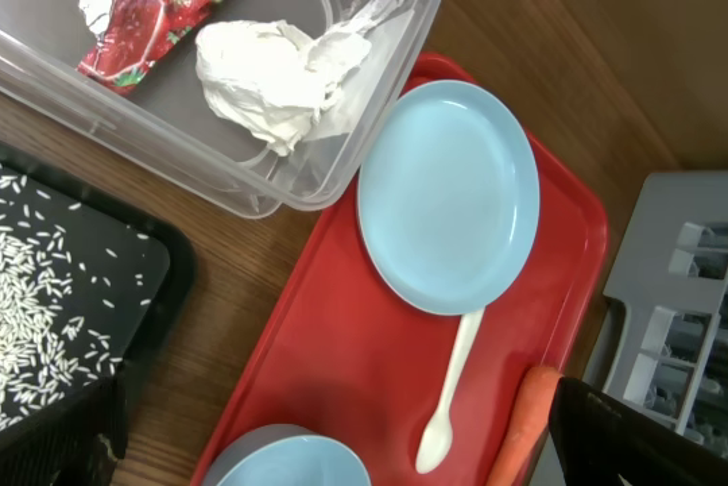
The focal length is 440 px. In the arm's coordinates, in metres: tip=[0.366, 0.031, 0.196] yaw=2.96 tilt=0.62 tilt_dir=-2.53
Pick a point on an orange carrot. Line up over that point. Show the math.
Orange carrot: at (527, 420)
Spot straight below the gripper: (196, 287)
Error right in the image ≈ 0.286 m
Error up in the image ≈ -0.134 m
Image right, in the arm's axes = (cos(yaw), sin(yaw)) = (cos(2.96), sin(2.96)) = (-0.984, 0.181)
Image up, in the arm's axes = (-sin(yaw), cos(yaw)) = (-0.181, -0.984)
Move = error right × image right + error up × image up = 0.286 × (-0.984, 0.181) + (-0.134) × (-0.181, -0.984) = (-0.257, 0.184) m
Target = tip + move = (0.366, 0.031) + (-0.257, 0.184) = (0.109, 0.215) m
Distance to move = √((-0.257)² + 0.184²) = 0.316 m
Lined up before the move (within 0.02 m)? 0.316 ≥ 0.02, so no
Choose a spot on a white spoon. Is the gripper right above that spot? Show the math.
White spoon: at (436, 444)
Spot straight below the gripper: (196, 287)
Error right in the image ≈ 0.193 m
Error up in the image ≈ -0.142 m
Image right, in the arm's axes = (cos(yaw), sin(yaw)) = (cos(2.96), sin(2.96)) = (-0.984, 0.181)
Image up, in the arm's axes = (-sin(yaw), cos(yaw)) = (-0.181, -0.984)
Move = error right × image right + error up × image up = 0.193 × (-0.984, 0.181) + (-0.142) × (-0.181, -0.984) = (-0.164, 0.175) m
Target = tip + move = (0.366, 0.031) + (-0.164, 0.175) = (0.202, 0.206) m
Distance to move = √((-0.164)² + 0.175²) = 0.240 m
Lined up (within 0.02 m)? 0.240 ≥ 0.02, so no
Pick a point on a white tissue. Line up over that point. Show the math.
White tissue: at (274, 72)
Spot straight below the gripper: (196, 287)
Error right in the image ≈ 0.033 m
Error up in the image ≈ 0.124 m
Image right, in the arm's axes = (cos(yaw), sin(yaw)) = (cos(2.96), sin(2.96)) = (-0.984, 0.181)
Image up, in the arm's axes = (-sin(yaw), cos(yaw)) = (-0.181, -0.984)
Move = error right × image right + error up × image up = 0.033 × (-0.984, 0.181) + 0.124 × (-0.181, -0.984) = (-0.055, -0.116) m
Target = tip + move = (0.366, 0.031) + (-0.055, -0.116) = (0.311, -0.085) m
Distance to move = √((-0.055)² + (-0.116)²) = 0.128 m
Lined up before the move (within 0.02 m)? 0.128 ≥ 0.02, so no
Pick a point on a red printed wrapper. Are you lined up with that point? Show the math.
Red printed wrapper: at (150, 22)
Spot straight below the gripper: (196, 287)
Error right in the image ≈ -0.028 m
Error up in the image ≈ 0.153 m
Image right, in the arm's axes = (cos(yaw), sin(yaw)) = (cos(2.96), sin(2.96)) = (-0.984, 0.181)
Image up, in the arm's axes = (-sin(yaw), cos(yaw)) = (-0.181, -0.984)
Move = error right × image right + error up × image up = -0.028 × (-0.984, 0.181) + 0.153 × (-0.181, -0.984) = (0.000, -0.156) m
Target = tip + move = (0.366, 0.031) + (0.000, -0.156) = (0.366, -0.125) m
Distance to move = √(0.000² + (-0.156)²) = 0.156 m
Lined up (within 0.02 m)? 0.156 ≥ 0.02, so no
